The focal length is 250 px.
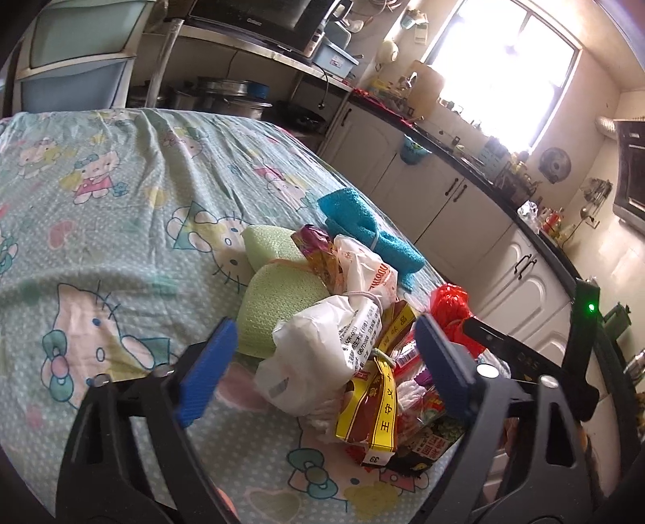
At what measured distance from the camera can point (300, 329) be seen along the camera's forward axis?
101mm

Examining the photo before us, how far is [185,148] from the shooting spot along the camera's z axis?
30.8 cm

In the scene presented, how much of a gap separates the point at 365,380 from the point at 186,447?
128mm

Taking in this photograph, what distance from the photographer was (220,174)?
303 millimetres

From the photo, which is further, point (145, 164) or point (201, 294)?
point (145, 164)

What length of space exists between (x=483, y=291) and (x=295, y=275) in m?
1.297

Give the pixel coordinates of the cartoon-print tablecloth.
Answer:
(105, 210)

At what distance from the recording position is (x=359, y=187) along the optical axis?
152.0cm

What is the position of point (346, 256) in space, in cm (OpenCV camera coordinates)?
(2.0, 0.0, 20.5)

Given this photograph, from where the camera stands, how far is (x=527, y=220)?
112.2cm

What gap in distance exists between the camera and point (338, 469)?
12.2 centimetres

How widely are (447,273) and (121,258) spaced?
5.461 feet

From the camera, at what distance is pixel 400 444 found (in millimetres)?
141

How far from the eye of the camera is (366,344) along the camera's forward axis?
135 millimetres

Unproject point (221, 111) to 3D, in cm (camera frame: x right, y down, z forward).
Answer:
(-35.5, -51.3, 71.8)

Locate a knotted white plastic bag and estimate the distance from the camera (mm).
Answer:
[323,347], 103 mm

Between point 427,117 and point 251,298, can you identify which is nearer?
point 251,298

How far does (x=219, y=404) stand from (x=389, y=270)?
0.167 m

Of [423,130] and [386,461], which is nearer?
[386,461]
